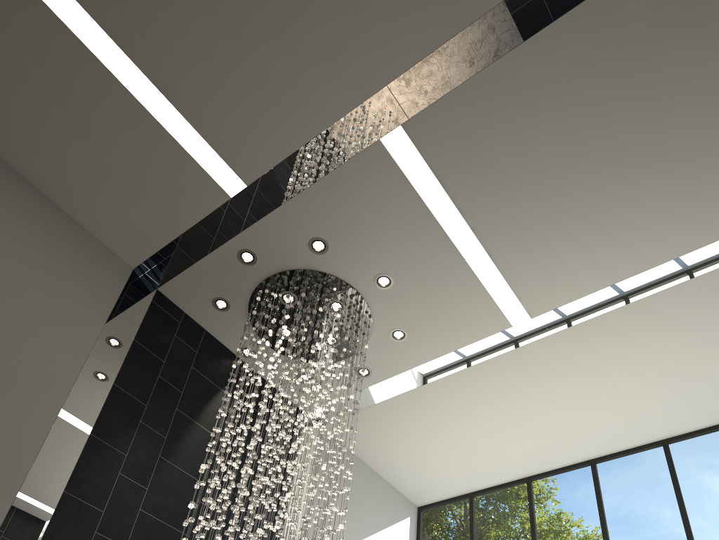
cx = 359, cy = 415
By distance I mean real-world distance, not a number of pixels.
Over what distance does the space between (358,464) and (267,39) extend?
16.9 ft

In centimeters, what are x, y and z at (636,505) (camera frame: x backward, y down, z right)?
(-707, 105, 324)

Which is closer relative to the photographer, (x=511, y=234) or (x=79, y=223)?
(x=511, y=234)

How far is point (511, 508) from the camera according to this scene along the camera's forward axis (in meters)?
8.10

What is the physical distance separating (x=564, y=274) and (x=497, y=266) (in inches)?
24.4

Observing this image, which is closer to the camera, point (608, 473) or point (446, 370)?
point (446, 370)

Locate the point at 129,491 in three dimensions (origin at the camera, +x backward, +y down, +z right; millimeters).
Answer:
(-5180, 645, -1967)

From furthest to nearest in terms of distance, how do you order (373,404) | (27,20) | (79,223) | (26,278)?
(373,404), (79,223), (26,278), (27,20)

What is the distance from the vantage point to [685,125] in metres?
4.44

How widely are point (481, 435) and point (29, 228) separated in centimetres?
530

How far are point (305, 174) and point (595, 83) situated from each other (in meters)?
2.28

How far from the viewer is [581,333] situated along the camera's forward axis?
20.0ft

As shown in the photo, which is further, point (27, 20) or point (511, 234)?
point (511, 234)

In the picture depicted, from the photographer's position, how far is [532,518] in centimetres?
780

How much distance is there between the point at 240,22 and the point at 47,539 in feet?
12.9

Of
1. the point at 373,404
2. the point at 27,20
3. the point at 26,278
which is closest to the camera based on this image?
the point at 27,20

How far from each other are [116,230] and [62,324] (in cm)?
111

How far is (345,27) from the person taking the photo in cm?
415

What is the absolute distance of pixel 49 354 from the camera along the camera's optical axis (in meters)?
4.98

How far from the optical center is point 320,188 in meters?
5.12

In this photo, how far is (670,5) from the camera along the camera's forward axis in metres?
3.87

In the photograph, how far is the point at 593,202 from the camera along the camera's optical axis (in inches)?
196

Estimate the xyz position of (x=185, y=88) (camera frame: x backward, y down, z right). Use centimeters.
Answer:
(-458, -247, -131)
